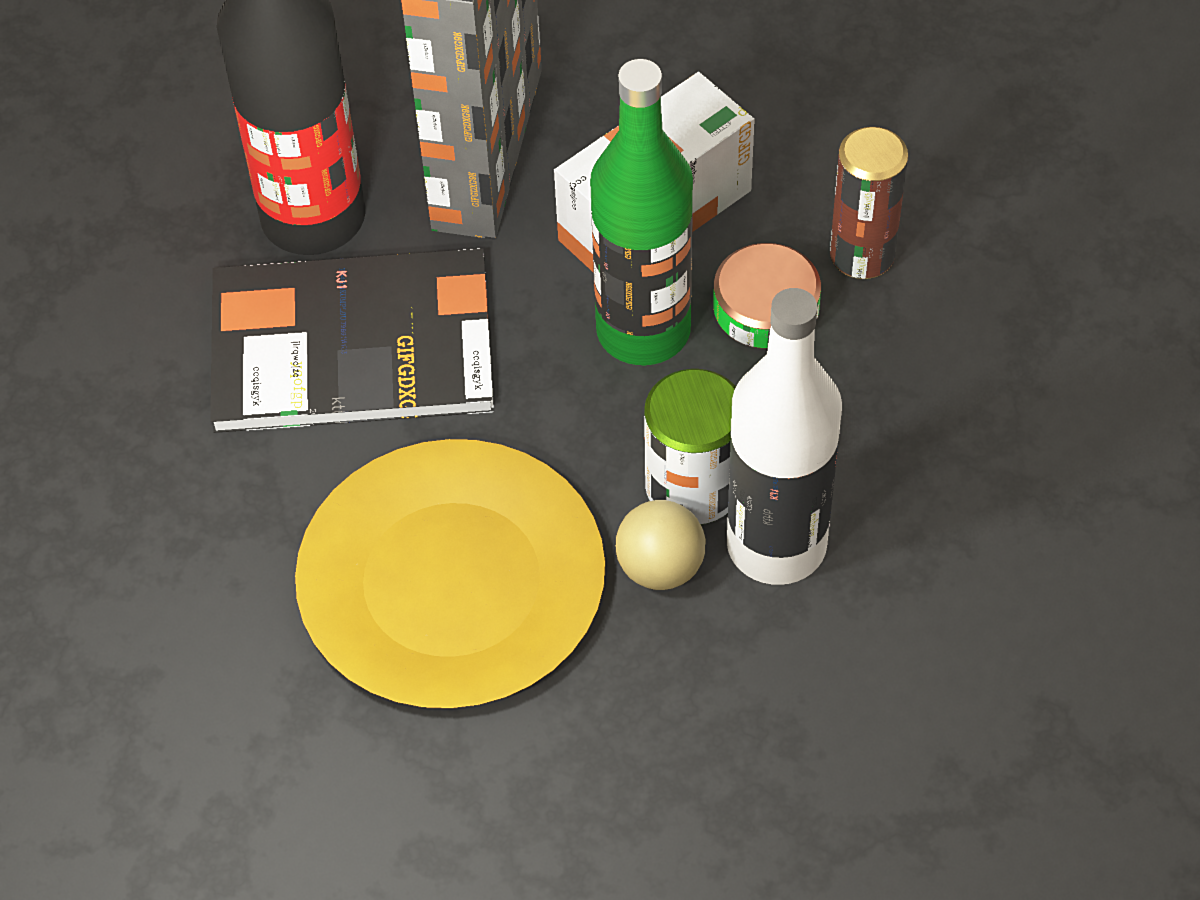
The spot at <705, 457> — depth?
1.79 m
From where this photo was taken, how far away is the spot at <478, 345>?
1.94 m
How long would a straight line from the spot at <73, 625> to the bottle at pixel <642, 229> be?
0.52 m
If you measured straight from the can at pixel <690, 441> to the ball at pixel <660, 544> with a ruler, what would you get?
0.08 m
